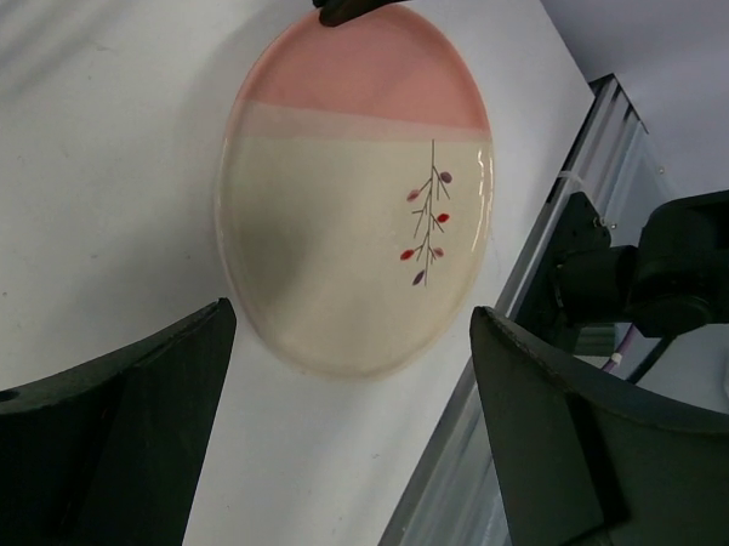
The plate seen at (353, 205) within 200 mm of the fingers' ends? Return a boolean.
true
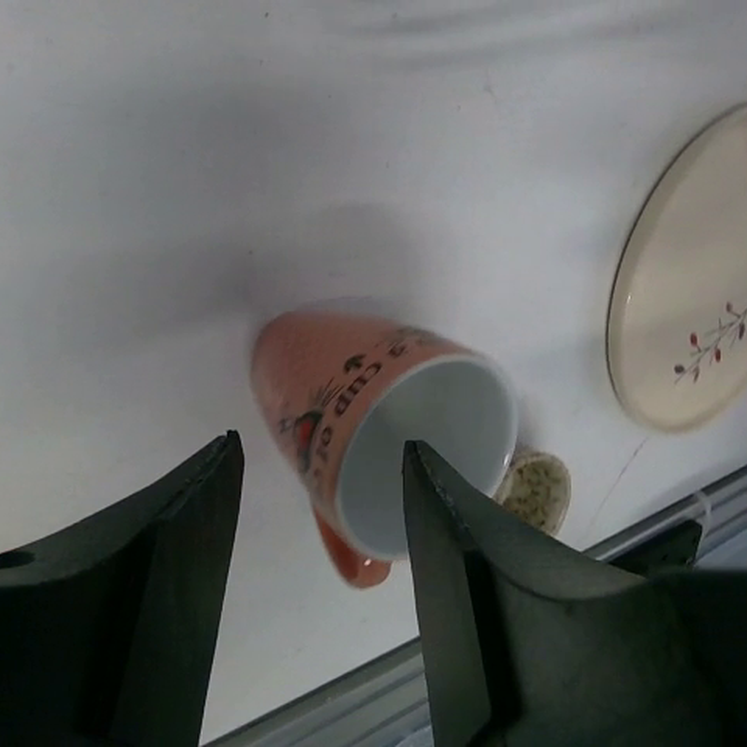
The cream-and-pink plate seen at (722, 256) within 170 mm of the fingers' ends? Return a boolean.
false
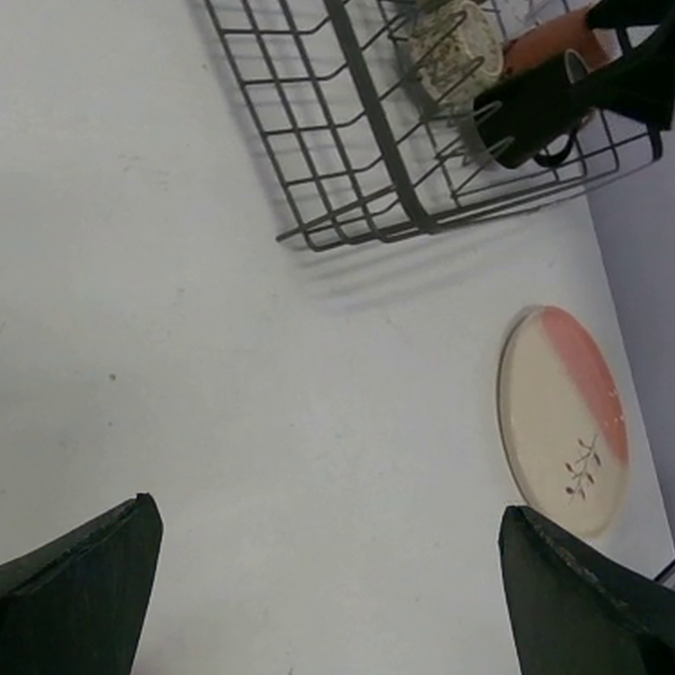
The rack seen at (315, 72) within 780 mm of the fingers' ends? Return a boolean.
true
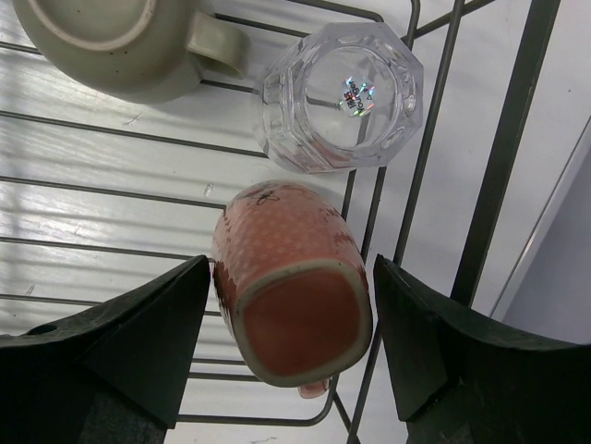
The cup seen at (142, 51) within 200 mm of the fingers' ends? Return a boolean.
true
